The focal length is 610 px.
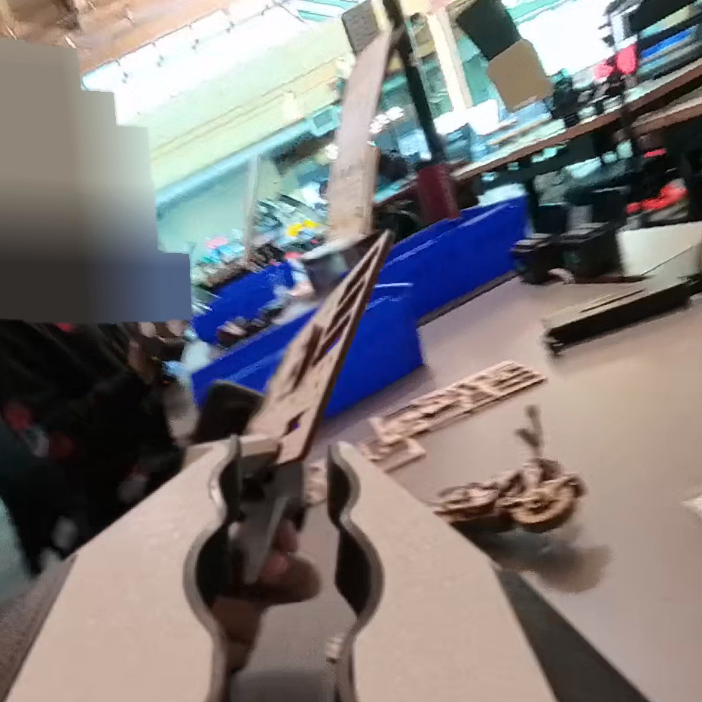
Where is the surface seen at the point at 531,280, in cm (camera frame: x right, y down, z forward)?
(25.4, -8.1, 96.7)

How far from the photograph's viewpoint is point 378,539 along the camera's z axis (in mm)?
96

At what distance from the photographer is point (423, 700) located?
0.07m

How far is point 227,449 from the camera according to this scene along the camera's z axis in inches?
4.81

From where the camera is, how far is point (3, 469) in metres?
1.24

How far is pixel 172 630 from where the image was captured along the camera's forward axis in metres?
0.07

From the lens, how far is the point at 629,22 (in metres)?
2.28

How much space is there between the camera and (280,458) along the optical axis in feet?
0.74

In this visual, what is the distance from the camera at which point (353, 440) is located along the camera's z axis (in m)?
0.67

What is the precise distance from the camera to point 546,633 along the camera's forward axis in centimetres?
7.8

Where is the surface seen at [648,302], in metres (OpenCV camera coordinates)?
(0.287, -0.033, 0.662)
